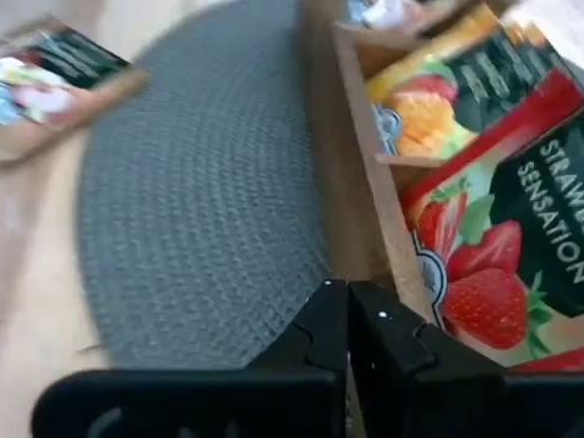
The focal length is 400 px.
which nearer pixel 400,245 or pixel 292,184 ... Pixel 400,245
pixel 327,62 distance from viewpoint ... 0.188 meters
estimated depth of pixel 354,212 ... 0.145 meters
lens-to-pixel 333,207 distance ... 0.163 meters
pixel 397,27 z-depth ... 0.188 meters
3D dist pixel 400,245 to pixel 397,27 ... 0.120 meters
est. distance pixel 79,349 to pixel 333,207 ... 0.102 meters
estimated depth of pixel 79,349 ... 0.123 meters
